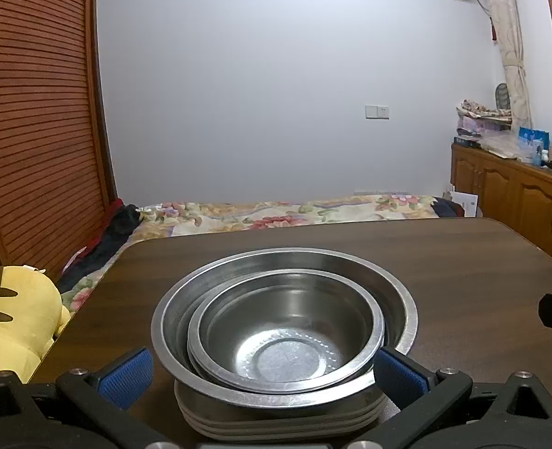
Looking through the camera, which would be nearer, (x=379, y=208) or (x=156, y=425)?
(x=156, y=425)

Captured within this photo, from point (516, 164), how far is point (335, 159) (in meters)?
1.18

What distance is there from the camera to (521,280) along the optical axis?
0.36 metres

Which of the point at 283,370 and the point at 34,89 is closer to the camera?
the point at 283,370

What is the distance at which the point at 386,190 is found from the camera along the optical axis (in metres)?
2.33

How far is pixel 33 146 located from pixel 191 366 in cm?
97.5

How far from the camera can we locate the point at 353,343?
23.3cm

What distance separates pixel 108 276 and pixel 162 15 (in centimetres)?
213.2

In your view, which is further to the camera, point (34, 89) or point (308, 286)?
point (34, 89)

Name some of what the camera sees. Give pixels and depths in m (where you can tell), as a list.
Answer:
- pale plates (281, 426)
- dark table (471, 264): 0.412 m
- small bowl (286, 334): 0.263 m
- big steel bowl (171, 320): 0.221 m

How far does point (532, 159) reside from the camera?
4.759 ft

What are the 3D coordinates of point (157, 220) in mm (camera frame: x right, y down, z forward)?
(-493, -26, 1371)

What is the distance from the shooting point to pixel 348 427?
173 millimetres

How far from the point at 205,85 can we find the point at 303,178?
0.90 m

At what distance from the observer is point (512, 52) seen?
1.62m

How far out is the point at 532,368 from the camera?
21.9cm

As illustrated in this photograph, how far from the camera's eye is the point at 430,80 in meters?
2.07

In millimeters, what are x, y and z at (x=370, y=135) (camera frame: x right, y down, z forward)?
(631, -610, 2211)
